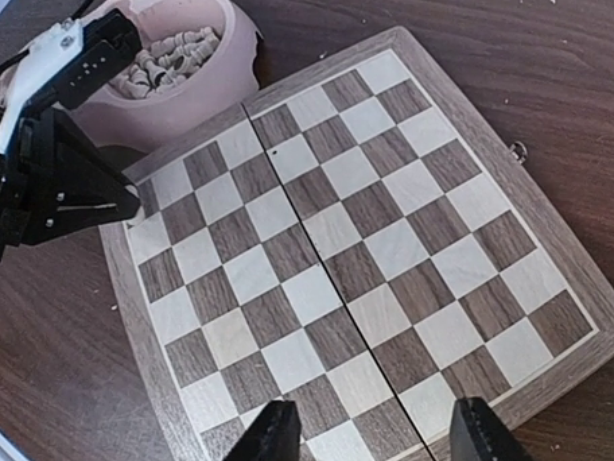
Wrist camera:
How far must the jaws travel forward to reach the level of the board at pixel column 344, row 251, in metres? Roughly 0.17 metres ahead of the tips.
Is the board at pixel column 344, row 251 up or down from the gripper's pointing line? The gripper should go down.
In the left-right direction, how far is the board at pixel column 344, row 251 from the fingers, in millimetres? 17 millimetres to the left or so.
